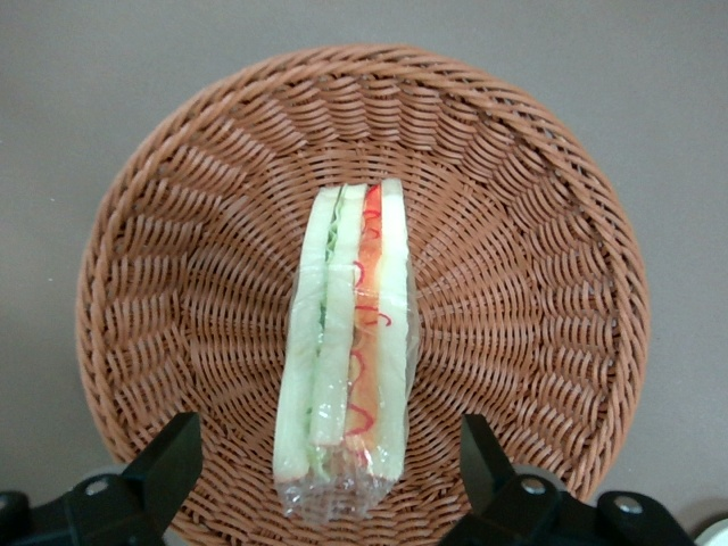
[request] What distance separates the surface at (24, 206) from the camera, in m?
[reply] 0.275 metres.
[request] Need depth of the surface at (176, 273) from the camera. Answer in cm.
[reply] 26.3 centimetres.
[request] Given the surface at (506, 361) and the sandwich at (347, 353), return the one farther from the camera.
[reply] The surface at (506, 361).
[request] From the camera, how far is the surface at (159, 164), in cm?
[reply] 21.7 centimetres.
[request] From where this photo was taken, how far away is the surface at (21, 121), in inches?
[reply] 10.6 inches.
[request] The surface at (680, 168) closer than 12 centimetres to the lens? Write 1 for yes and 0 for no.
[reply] 0
